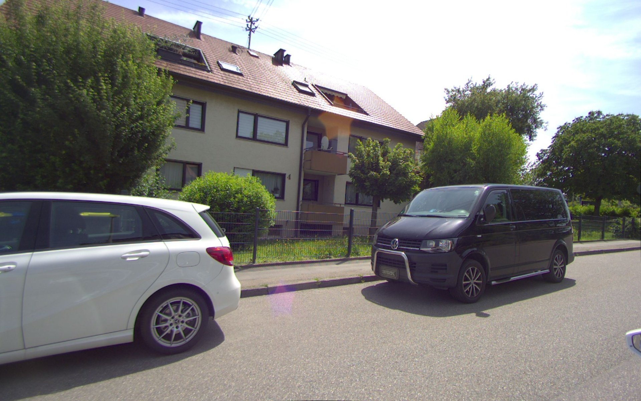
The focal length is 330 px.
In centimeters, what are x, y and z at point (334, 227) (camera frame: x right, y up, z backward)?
(66, -133, -1859)

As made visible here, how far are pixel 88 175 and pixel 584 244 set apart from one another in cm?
1648

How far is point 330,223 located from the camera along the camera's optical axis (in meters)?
17.4

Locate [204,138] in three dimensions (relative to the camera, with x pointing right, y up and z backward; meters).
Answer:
(-5.30, 2.77, -14.68)

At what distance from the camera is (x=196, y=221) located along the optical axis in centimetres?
361

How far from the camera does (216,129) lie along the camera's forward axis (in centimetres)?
1497

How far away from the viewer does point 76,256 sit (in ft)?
9.47

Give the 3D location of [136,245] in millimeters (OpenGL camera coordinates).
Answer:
(-1774, -392, -3127)

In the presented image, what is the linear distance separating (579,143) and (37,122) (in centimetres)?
3365

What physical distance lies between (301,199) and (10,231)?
47.4 feet

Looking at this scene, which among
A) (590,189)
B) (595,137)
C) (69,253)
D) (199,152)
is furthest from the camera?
(590,189)

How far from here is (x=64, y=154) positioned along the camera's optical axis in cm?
746

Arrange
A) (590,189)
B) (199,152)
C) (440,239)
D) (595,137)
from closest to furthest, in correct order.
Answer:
1. (440,239)
2. (199,152)
3. (595,137)
4. (590,189)

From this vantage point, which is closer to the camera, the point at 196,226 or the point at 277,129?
the point at 196,226

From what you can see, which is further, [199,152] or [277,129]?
[277,129]

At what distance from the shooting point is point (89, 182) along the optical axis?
7559 mm

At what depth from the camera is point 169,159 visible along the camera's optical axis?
14.0 m

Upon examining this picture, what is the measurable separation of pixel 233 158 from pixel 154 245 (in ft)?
41.6

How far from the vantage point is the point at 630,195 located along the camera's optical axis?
87.7ft

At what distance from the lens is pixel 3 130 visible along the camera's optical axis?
7.01m

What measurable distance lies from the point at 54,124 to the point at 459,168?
59.5ft

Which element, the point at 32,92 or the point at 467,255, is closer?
the point at 467,255

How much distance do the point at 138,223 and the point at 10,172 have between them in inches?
255
